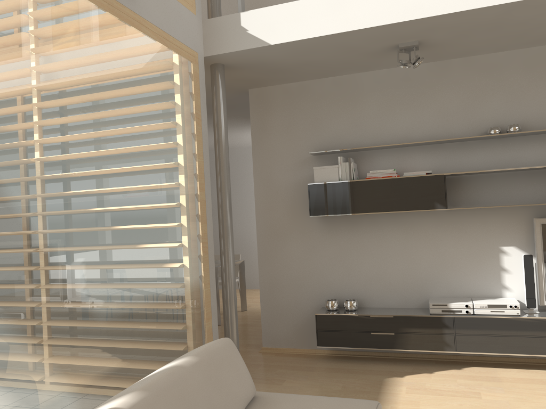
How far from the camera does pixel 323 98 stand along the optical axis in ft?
15.2

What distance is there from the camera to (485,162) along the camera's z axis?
416cm

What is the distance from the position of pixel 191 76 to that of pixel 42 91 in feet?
5.04

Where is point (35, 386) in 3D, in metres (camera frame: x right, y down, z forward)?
(-1.04, 0.80, 2.07)

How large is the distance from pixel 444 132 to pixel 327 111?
3.65 ft

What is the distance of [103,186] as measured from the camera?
2573 mm

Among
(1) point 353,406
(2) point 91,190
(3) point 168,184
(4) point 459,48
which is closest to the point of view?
(1) point 353,406

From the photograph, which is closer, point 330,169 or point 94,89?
point 94,89

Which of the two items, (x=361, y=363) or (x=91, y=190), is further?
(x=361, y=363)

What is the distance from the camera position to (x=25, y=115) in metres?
2.11

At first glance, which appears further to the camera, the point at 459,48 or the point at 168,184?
the point at 459,48

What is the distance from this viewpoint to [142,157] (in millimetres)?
2939

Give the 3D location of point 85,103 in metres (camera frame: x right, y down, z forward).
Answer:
(-0.98, -0.53, 2.48)

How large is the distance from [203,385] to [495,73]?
3.71 meters

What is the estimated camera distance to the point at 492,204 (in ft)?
13.6

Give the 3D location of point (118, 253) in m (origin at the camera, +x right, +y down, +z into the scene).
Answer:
(-0.87, 0.27, 2.66)

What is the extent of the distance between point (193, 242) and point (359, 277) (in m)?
1.79

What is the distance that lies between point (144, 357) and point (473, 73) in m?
3.56

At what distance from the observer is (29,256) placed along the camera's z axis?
6.83 ft

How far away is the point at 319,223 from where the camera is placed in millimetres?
4642

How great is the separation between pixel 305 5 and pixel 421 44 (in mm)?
1010

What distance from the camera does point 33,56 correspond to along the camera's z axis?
217cm

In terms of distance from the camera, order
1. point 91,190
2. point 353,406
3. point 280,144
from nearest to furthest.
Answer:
point 353,406, point 91,190, point 280,144
